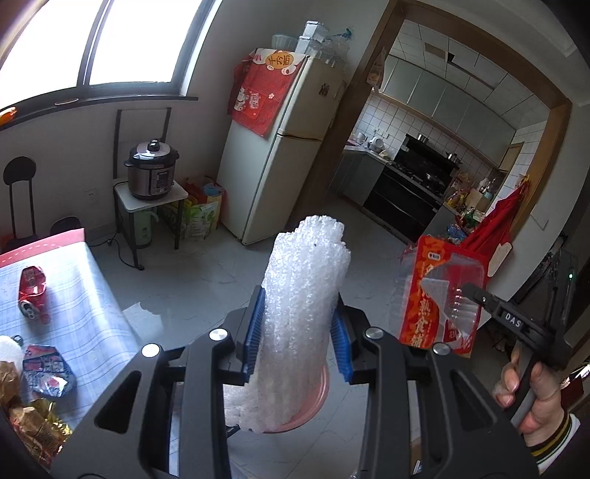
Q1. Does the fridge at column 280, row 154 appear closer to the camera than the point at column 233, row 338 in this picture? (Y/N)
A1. N.

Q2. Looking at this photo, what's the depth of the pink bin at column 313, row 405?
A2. Around 0.34 m.

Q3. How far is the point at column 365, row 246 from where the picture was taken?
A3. Around 2.36 m.

